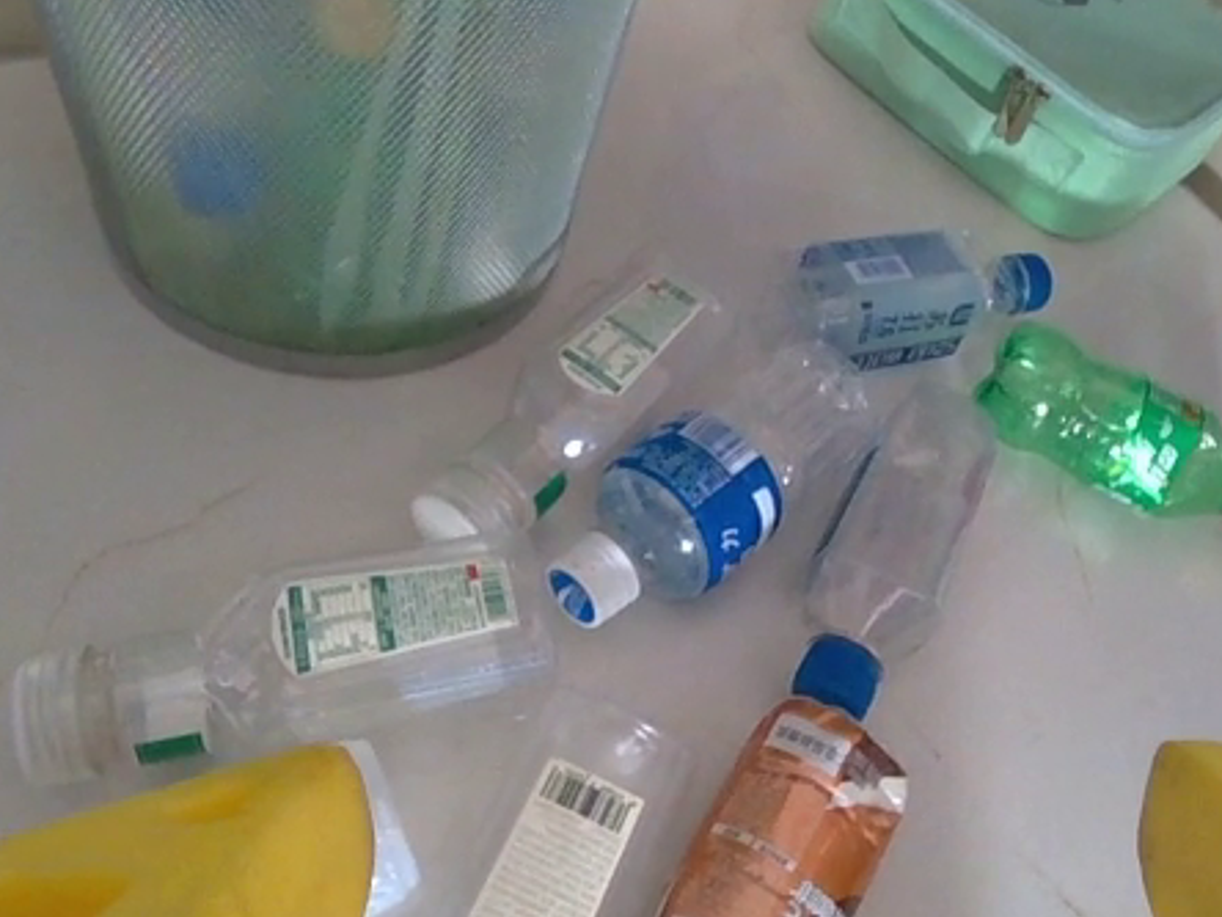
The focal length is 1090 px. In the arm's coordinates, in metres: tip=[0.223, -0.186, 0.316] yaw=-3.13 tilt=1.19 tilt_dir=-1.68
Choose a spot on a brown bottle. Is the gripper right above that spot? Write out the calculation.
Brown bottle: pixel (763, 899)
Spot straight below the gripper: below the image
Gap right in the image ≈ 0.075 m
Gap up in the image ≈ 0.067 m
Image right, in the arm's axes = (cos(yaw), sin(yaw)) = (cos(-3.13), sin(-3.13)) = (-1.000, -0.012)
Image up, in the arm's axes = (-sin(yaw), cos(yaw)) = (0.012, -1.000)
Move = gap right × image right + gap up × image up = 0.075 × (-1.000, -0.012) + 0.067 × (0.012, -1.000) = (-0.074, -0.068) m
Target = tip + move = (0.223, -0.186) + (-0.074, -0.068) = (0.149, -0.254) m
Length of the move = √((-0.074)² + (-0.068)²) = 0.100 m
Lined up (within 0.02 m)? 0.100 ≥ 0.02, so no
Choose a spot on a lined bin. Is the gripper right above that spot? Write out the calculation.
Lined bin: pixel (326, 125)
Spot straight below the gripper: below the image
Gap right in the image ≈ -0.102 m
Gap up in the image ≈ 0.269 m
Image right, in the arm's axes = (cos(yaw), sin(yaw)) = (cos(-3.13), sin(-3.13)) = (-1.000, -0.012)
Image up, in the arm's axes = (-sin(yaw), cos(yaw)) = (0.012, -1.000)
Move = gap right × image right + gap up × image up = -0.102 × (-1.000, -0.012) + 0.269 × (0.012, -1.000) = (0.105, -0.268) m
Target = tip + move = (0.223, -0.186) + (0.105, -0.268) = (0.328, -0.454) m
Length of the move = √(0.105² + (-0.268)²) = 0.288 m
Lined up (within 0.02 m)? 0.288 ≥ 0.02, so no
